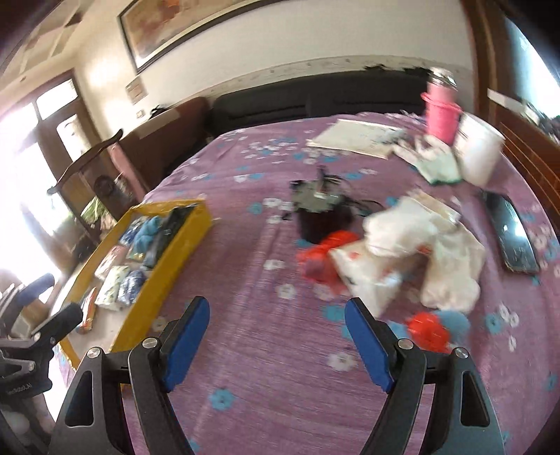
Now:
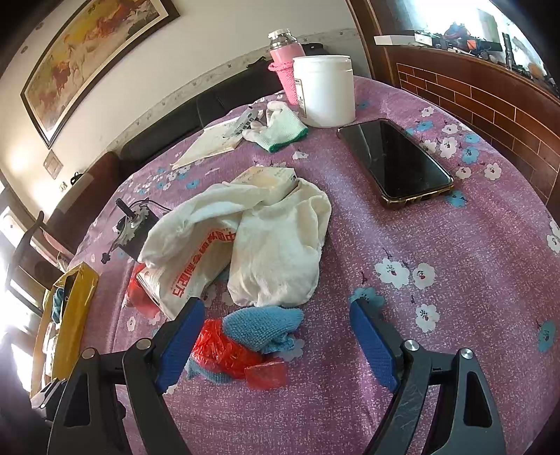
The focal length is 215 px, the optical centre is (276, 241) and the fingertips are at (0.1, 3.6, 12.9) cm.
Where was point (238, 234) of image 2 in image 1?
[435, 252]
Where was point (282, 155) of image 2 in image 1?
[441, 193]
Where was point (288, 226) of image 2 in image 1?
[467, 261]
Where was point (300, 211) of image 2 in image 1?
[472, 254]
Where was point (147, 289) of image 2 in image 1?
[341, 268]
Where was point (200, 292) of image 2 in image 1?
[396, 285]
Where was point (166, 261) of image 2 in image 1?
[400, 256]
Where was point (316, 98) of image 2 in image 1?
[474, 159]
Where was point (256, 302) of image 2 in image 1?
[442, 306]
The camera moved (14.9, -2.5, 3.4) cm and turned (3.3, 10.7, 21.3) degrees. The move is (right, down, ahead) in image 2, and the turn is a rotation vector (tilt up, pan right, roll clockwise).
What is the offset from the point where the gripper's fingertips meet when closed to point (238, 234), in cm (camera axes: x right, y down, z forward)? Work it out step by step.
Same point in image 1: (435, 252)
Lens distortion: too large to triangulate
Depth ≈ 16.3 cm
Right of the camera = (x − centre x) × depth ÷ focal length = (238 − 276) × 16.3 ÷ 215 = -2.9 cm
Down from the camera = (y − centre y) × depth ÷ focal length = (234 − 241) × 16.3 ÷ 215 = -0.5 cm
Offset = (right, down, depth) − fingertips = (-2.9, -0.5, 16.3) − (0.1, 3.6, 12.9) = (-3.0, -4.1, 3.4) cm
Between the fingers? no
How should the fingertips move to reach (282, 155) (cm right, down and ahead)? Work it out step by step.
Same point in image 1: (441, 193)
Lens distortion: too large to triangulate
Depth ≈ 25.3 cm
Right of the camera ≈ 0.7 cm
Down from the camera ≈ -10.6 cm
Offset = (right, down, depth) − fingertips = (0.7, -10.6, 25.3) − (0.1, 3.6, 12.9) = (0.6, -14.2, 12.4) cm
Between the fingers? no
